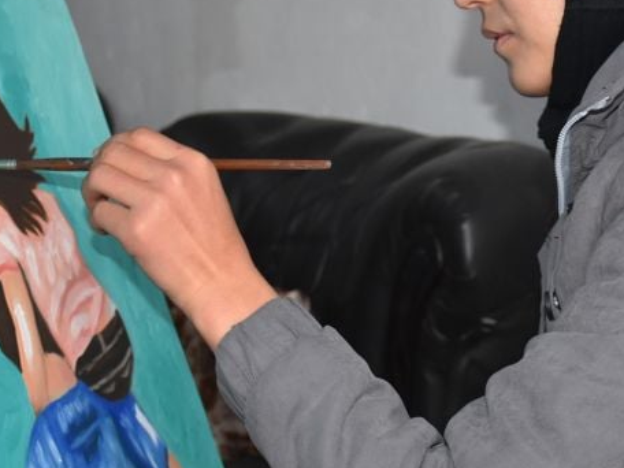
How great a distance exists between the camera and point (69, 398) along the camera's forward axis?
1084 mm

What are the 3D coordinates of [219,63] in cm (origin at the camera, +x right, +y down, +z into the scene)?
(-20, -38, 258)

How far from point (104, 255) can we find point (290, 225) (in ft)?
2.22

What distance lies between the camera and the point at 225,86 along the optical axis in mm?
2575

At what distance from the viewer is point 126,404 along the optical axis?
116 centimetres

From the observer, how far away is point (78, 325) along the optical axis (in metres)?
1.13

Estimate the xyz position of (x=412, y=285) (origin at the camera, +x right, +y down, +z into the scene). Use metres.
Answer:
(0.14, 0.07, 1.55)

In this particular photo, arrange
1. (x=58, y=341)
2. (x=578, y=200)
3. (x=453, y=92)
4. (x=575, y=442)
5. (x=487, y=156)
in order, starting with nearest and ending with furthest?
(x=575, y=442) → (x=578, y=200) → (x=58, y=341) → (x=487, y=156) → (x=453, y=92)

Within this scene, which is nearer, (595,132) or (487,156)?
(595,132)

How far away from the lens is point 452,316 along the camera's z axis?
1.50 m

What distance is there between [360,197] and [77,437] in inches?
30.4

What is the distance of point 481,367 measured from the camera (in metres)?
1.49

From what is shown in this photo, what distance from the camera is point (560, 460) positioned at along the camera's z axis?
0.71 metres

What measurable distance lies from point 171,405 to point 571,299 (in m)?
0.54

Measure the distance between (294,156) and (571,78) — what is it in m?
1.03

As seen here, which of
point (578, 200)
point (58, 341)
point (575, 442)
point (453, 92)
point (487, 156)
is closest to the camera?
point (575, 442)

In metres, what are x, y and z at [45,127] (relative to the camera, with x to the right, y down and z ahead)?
(-0.27, -0.11, 1.19)

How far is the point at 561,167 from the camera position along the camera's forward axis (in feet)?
3.13

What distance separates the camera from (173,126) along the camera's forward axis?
2292 mm

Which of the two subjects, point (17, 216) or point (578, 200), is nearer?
point (578, 200)

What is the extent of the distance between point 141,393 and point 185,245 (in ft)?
1.18

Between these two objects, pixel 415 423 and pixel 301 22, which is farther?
pixel 301 22

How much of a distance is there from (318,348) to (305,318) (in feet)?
0.12
